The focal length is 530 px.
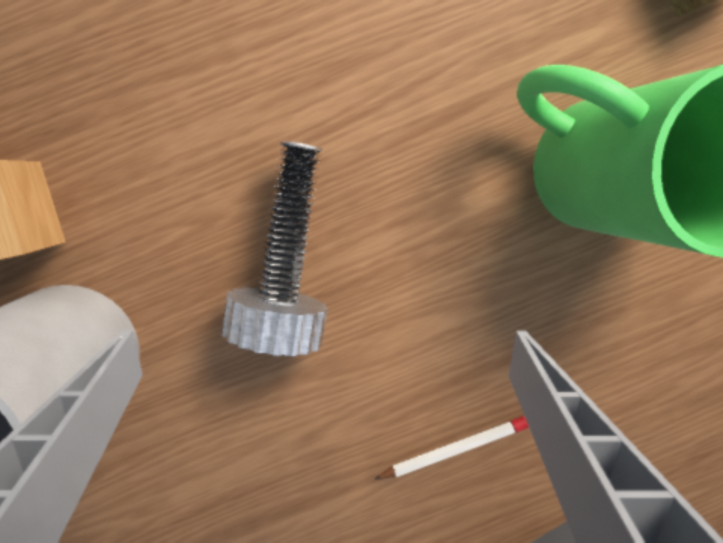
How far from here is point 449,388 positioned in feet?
0.970

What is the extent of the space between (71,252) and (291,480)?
0.549 ft

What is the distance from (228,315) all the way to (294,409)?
0.076m

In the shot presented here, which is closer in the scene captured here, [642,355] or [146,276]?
[146,276]

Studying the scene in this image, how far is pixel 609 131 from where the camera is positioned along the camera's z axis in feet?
0.699

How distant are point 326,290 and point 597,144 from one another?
0.468 ft

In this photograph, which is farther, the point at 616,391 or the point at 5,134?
the point at 616,391

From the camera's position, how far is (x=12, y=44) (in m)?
0.242

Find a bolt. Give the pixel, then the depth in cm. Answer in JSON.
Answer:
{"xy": [279, 300], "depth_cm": 24.3}

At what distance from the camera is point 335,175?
268 millimetres

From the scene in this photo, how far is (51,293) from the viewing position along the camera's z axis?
24.6cm

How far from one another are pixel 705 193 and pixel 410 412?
178mm

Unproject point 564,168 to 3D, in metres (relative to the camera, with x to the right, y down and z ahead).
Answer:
(0.092, -0.047, 0.246)

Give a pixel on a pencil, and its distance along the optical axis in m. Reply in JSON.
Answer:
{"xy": [455, 448], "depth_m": 0.295}

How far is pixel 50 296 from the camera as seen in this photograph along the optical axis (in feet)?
0.790

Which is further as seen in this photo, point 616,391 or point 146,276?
point 616,391

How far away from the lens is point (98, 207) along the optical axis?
25.9 centimetres

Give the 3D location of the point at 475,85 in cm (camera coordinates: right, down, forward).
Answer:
(5.7, -9.3, 26.7)

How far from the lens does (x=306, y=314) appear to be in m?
0.237
